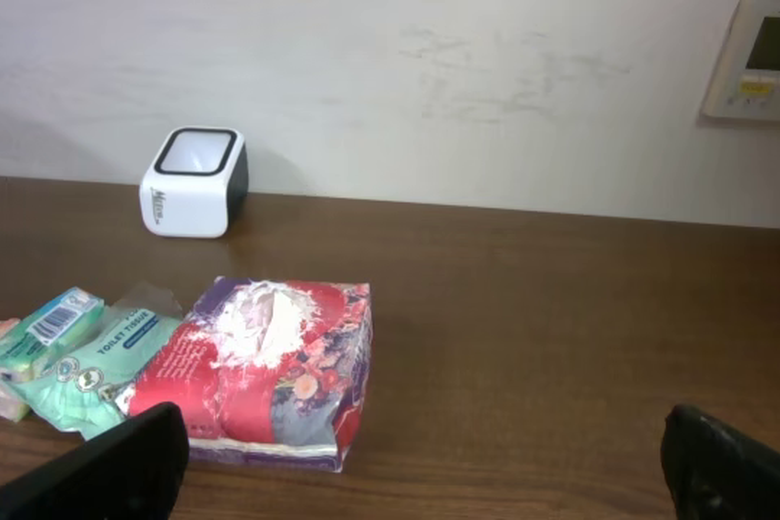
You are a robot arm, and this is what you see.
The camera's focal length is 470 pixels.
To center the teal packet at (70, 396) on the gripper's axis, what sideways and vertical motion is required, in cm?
Left: 19.5 cm, down: 10.7 cm
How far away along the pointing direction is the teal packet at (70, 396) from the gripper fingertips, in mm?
130 mm
